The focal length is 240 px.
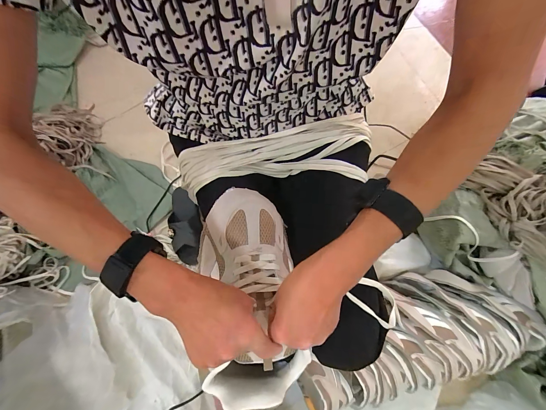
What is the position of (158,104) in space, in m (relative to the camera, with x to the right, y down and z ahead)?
(-0.164, -0.143, 0.349)

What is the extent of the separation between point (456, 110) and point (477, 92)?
1.7cm

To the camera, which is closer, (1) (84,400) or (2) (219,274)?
(2) (219,274)

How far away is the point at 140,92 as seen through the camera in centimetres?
81.1

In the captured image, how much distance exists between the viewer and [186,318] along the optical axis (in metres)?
0.223

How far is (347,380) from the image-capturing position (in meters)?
0.495

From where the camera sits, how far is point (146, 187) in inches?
28.97

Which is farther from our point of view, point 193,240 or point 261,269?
point 193,240

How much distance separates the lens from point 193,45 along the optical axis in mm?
215

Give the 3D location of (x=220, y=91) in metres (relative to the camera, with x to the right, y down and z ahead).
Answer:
(-0.064, -0.139, 0.298)

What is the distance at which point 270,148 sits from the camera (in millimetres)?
364

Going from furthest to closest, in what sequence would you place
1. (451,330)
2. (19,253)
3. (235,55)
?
(19,253)
(451,330)
(235,55)

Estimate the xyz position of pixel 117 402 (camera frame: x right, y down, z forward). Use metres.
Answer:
(-0.370, 0.472, 0.583)

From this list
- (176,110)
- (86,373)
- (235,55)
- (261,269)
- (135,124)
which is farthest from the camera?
(135,124)

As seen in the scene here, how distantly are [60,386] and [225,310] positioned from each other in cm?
58.5

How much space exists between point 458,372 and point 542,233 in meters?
0.326

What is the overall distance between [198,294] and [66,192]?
14.4 cm

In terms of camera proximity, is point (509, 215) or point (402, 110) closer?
point (509, 215)

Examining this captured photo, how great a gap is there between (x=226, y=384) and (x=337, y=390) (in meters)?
0.295

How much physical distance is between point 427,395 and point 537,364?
9.88 inches

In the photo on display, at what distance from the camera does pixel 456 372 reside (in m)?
0.481

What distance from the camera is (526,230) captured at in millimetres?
500

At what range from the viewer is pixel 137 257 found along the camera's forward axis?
0.216 m
